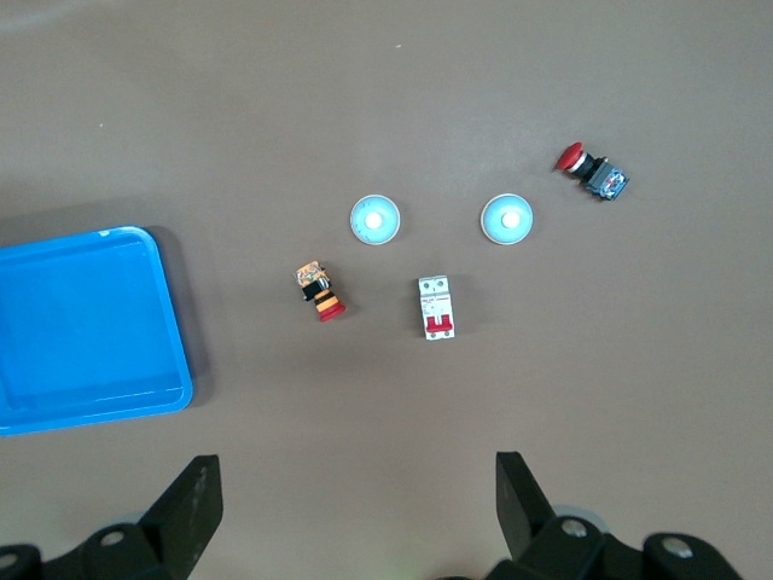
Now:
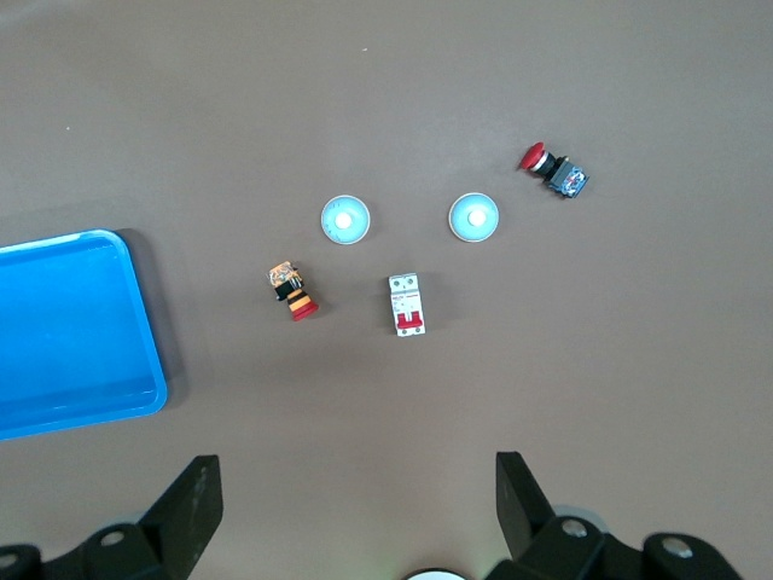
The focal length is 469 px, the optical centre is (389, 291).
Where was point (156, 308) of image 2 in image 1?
[183, 306]
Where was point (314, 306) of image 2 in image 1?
[341, 307]
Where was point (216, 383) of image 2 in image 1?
[241, 382]
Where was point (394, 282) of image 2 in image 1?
[424, 284]
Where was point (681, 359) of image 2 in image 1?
[722, 370]
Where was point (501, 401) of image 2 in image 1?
[531, 408]
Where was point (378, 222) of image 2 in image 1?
[408, 223]
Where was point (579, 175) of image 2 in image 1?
[618, 177]
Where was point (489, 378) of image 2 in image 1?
[519, 385]
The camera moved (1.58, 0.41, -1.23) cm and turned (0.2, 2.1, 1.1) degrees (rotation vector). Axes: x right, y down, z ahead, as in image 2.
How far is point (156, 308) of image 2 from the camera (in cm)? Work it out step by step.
In image 1: (183, 306)
Lens distortion: small
Corrected for the turn = (183, 306) rotated by (-0.2, -2.1, -1.1) degrees = (162, 312)
Disparity in x = 162 - 156 = 6 px, too small to triangulate
Depth ≈ 65.5 cm
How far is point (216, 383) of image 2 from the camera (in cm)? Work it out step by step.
In image 1: (241, 382)
Lens distortion: small
Corrected for the turn = (241, 382) rotated by (-0.2, -2.1, -1.1) degrees = (224, 388)
Disparity in x = 224 - 216 = 8 px, too small to triangulate
Depth ≈ 67.3 cm
